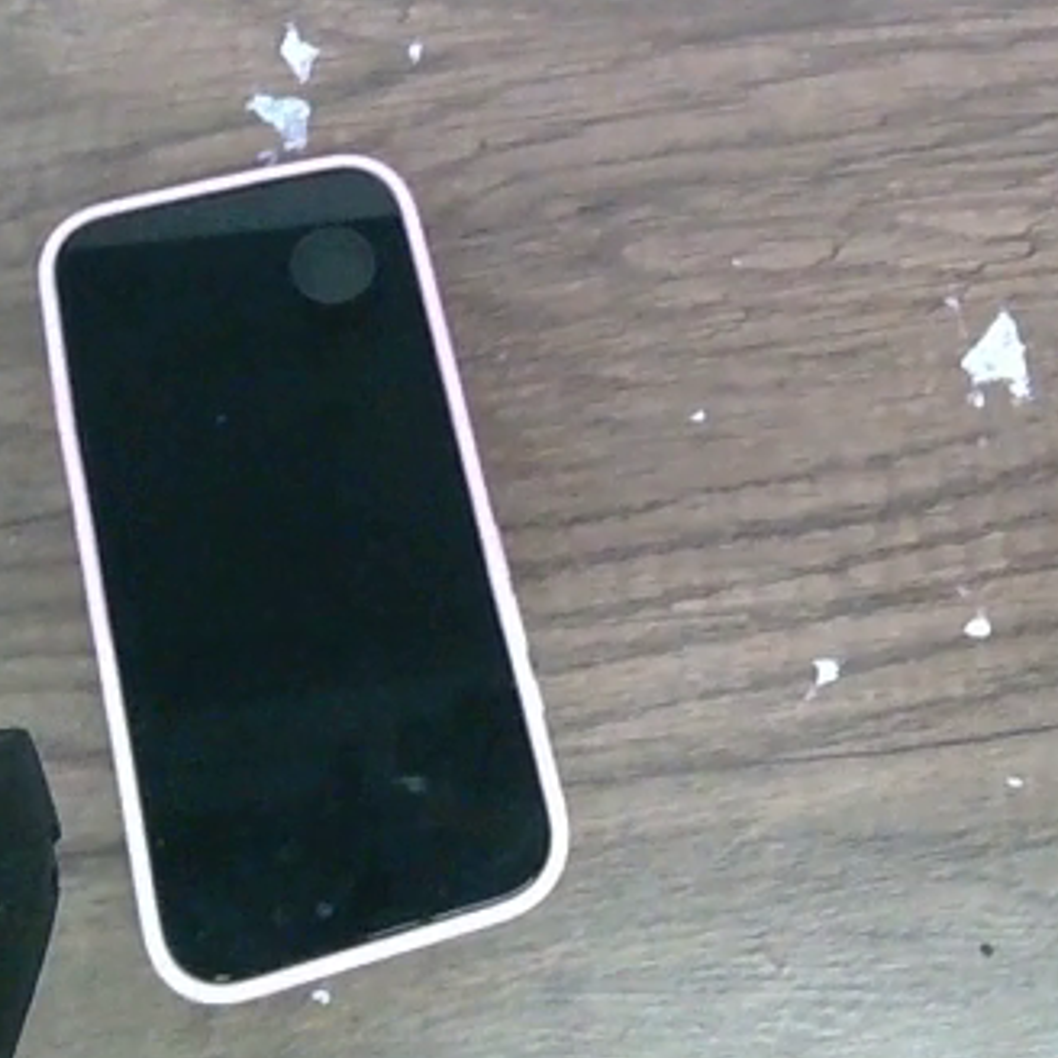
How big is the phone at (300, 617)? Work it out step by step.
Actual size ≈ 15.1 cm
Edge pixels: (210, 183), (372, 960)
Size in pixels = √((372 − 210)² + (960 − 183)²) = 794 px
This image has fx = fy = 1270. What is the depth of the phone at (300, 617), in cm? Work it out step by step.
Depth = focal length × actual size / size in pixels = 1270 × 15.1 / 794 = 24.2 cm
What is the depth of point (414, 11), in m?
0.288
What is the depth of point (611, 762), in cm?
24.3
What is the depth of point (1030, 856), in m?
0.245
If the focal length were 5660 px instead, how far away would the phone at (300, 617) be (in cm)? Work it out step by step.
Depth = focal length × actual size / size in pixels = 5660 × 15.1 / 794 = 107.6 cm
